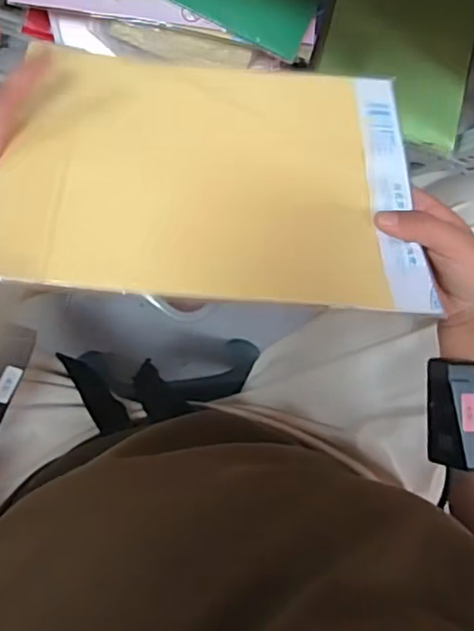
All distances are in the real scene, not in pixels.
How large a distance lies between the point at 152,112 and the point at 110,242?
112mm

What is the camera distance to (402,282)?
0.408m

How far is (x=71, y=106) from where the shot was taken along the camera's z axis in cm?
39.2

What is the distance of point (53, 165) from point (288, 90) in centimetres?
20.2

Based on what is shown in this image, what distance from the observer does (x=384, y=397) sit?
1.826 ft

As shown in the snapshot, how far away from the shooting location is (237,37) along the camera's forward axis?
63.1 centimetres

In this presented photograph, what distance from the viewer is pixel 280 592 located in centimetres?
26.1

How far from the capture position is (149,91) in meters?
0.421

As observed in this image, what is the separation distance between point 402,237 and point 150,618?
0.281 metres

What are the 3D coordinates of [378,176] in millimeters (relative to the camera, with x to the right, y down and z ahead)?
(107, -110, 440)

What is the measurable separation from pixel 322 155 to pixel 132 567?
305 millimetres

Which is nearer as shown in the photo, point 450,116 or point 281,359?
point 281,359

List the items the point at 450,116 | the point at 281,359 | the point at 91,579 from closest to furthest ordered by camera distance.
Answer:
the point at 91,579, the point at 281,359, the point at 450,116

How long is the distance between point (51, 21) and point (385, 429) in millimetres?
558

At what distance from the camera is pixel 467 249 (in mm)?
426

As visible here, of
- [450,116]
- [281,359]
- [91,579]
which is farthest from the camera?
[450,116]

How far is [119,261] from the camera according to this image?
0.374 meters

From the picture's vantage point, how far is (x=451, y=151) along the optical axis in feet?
2.644

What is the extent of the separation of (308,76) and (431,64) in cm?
43.3

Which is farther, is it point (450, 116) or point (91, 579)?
point (450, 116)

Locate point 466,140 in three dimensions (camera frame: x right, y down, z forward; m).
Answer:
(0.319, -0.253, 0.803)

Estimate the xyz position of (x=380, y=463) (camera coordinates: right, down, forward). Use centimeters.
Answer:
(11.9, 11.4, 53.9)
